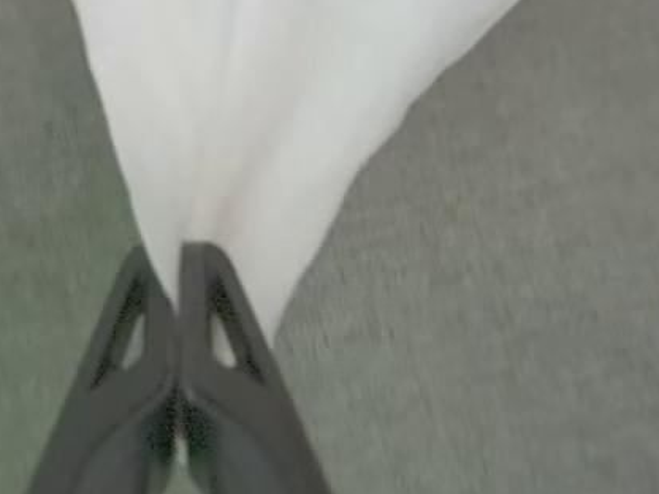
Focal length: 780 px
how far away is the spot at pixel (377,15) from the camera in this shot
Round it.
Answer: 6 in
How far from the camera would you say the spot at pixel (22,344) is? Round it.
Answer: 6 in
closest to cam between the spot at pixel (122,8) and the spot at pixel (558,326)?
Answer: the spot at pixel (122,8)
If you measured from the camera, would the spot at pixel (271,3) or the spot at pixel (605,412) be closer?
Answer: the spot at pixel (271,3)
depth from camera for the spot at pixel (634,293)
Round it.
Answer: 7 in
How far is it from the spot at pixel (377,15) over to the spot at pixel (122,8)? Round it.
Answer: 2 in
